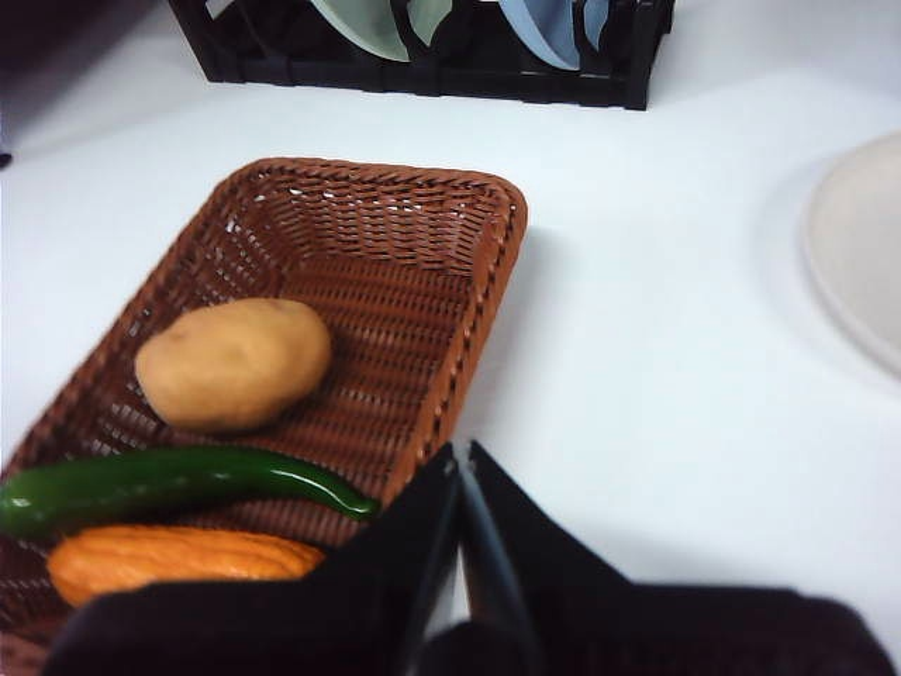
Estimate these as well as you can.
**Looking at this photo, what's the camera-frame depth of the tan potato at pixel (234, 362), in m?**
Looks like 0.297 meters.

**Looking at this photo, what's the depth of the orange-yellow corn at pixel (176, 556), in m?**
Looks like 0.252 meters.

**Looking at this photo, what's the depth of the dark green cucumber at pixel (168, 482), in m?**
Looks like 0.284 meters.

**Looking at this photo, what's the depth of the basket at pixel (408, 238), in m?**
Looks like 0.388 meters.

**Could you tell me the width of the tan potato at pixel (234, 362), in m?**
About 0.062 meters.

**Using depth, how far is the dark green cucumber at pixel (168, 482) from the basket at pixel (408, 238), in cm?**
~19.0 centimeters

